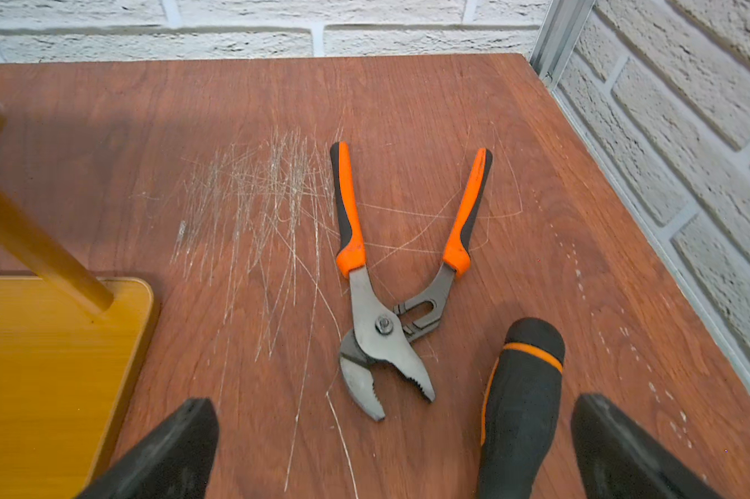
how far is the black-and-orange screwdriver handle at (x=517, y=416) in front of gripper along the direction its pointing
5.8 cm.
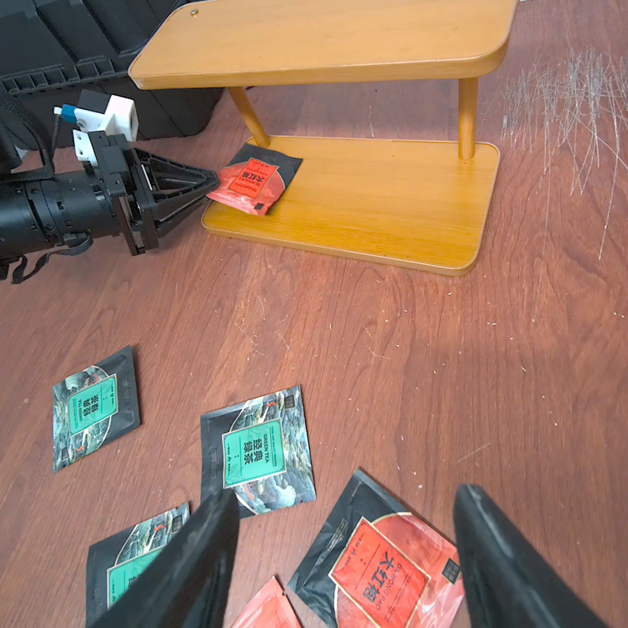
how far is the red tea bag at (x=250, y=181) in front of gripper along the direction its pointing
33.6 cm.
